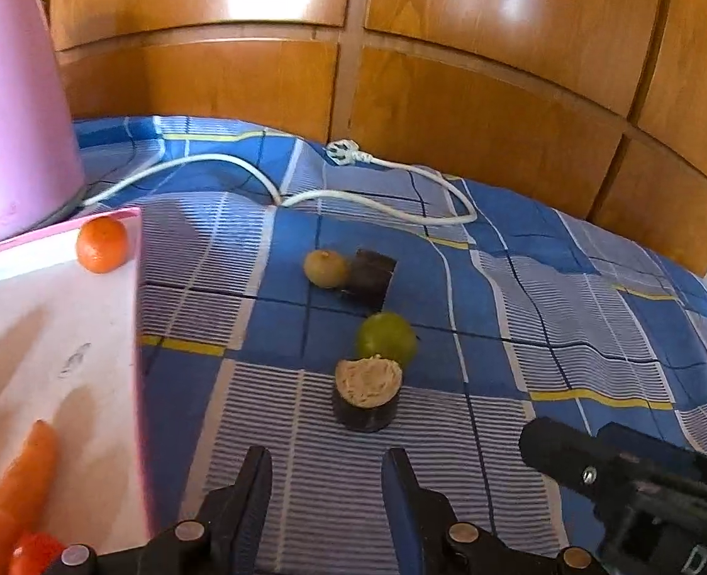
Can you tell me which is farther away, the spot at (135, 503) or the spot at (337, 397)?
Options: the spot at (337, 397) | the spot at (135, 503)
the spot at (337, 397)

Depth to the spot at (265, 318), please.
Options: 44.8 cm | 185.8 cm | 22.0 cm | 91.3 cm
22.0 cm

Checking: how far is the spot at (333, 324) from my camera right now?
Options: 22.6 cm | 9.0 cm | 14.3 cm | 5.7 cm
22.6 cm

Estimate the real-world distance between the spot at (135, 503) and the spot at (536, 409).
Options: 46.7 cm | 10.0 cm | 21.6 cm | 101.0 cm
21.6 cm

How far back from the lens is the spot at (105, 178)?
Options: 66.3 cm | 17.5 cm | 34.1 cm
34.1 cm

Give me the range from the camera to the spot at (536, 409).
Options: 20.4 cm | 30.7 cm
20.4 cm

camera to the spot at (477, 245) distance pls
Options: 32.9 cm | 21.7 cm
32.9 cm

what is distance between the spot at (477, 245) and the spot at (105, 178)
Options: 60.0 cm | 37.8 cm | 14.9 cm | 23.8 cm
37.8 cm

